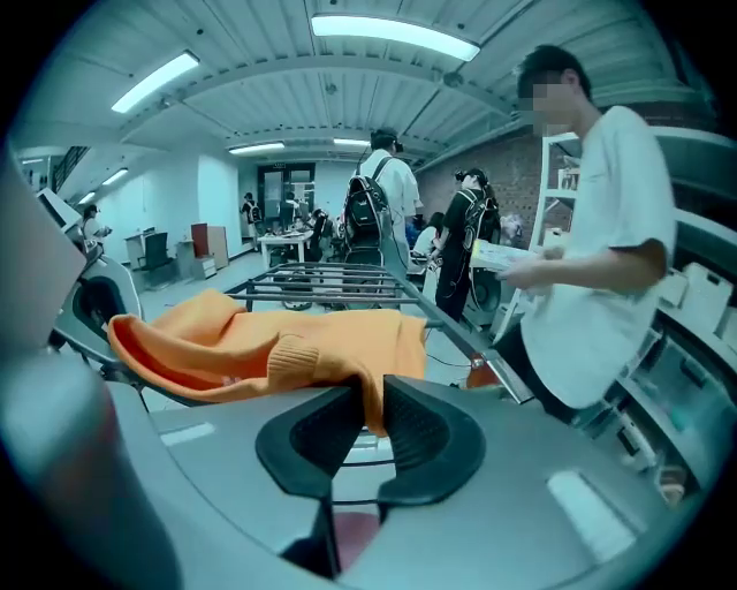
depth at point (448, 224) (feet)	4.3
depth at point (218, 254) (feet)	9.3
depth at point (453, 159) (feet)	9.2
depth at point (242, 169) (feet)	11.0
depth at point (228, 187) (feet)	9.9
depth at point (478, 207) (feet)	3.6
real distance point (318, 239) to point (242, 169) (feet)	12.0
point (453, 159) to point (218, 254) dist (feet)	16.8
